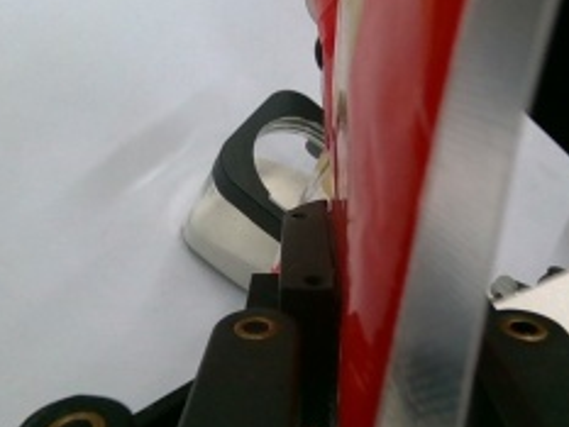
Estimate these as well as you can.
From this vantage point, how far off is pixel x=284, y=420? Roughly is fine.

0.06 metres

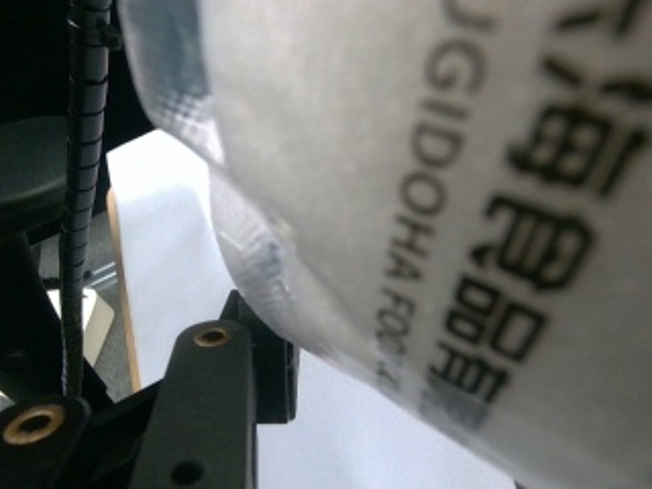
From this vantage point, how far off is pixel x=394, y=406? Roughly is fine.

0.20 metres

